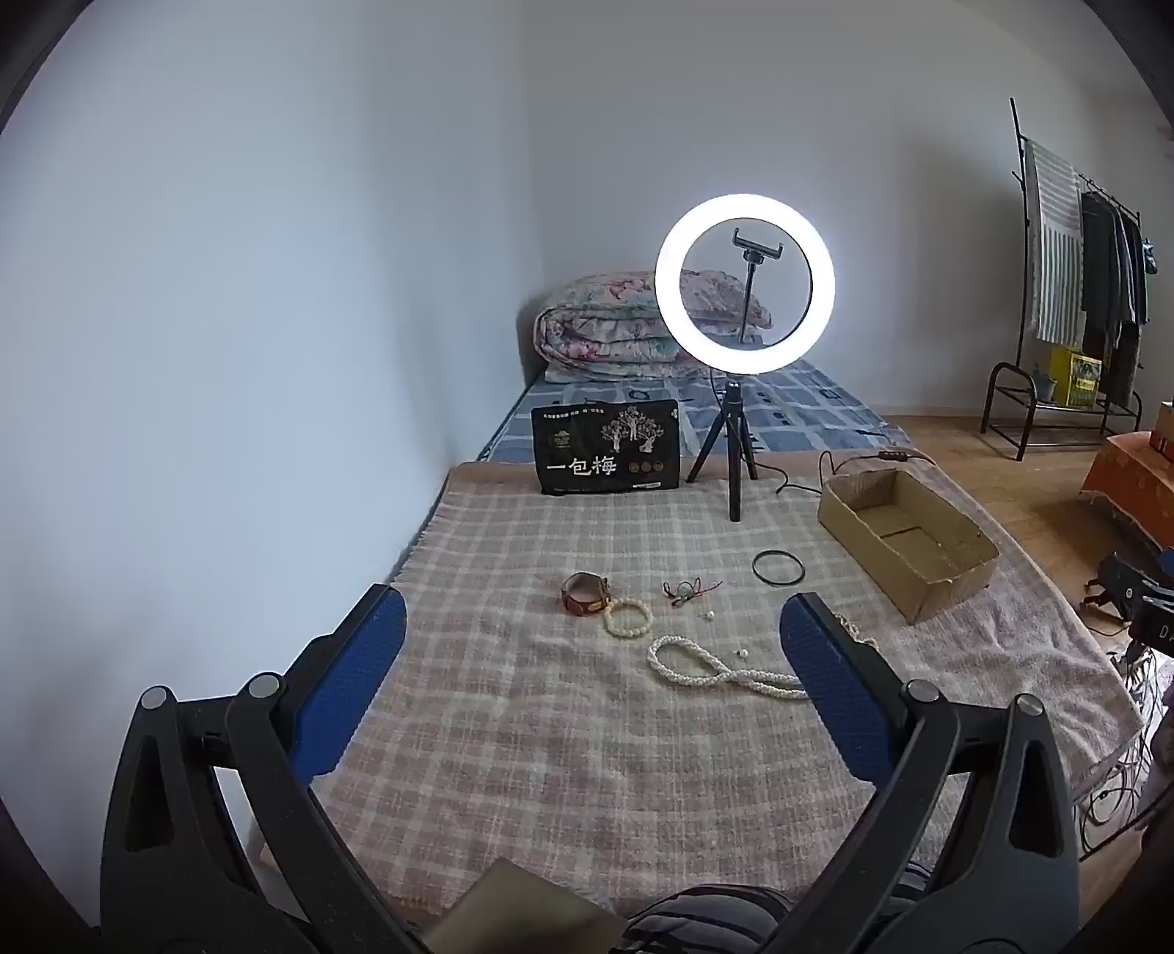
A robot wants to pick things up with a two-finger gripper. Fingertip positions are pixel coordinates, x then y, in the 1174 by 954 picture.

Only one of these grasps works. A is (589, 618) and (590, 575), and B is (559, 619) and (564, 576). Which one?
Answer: A

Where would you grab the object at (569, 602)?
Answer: [[552, 599], [619, 592]]

